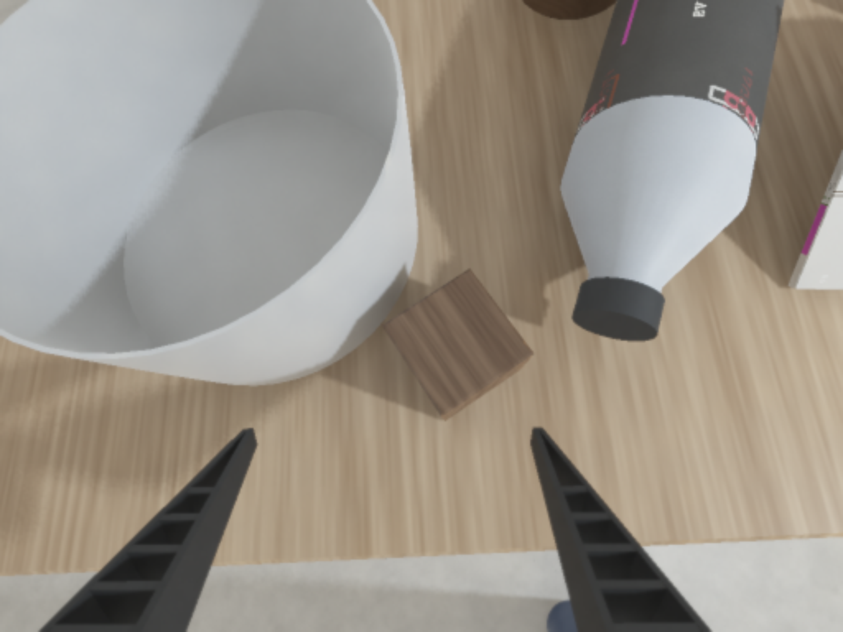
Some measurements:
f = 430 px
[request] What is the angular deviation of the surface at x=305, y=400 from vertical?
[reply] 90°
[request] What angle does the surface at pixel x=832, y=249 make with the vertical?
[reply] 46°
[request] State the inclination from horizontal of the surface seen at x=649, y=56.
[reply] 32°
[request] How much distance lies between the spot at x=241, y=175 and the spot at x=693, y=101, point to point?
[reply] 20.7 cm
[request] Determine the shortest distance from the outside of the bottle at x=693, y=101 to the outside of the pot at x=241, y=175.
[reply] 6.2 cm
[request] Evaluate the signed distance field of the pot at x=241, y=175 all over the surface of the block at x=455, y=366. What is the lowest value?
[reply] 1.1 cm
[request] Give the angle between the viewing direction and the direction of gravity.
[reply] 17°
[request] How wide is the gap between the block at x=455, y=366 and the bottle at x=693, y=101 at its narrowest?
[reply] 2.2 cm
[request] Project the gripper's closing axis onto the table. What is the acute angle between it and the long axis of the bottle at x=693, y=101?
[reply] 70°
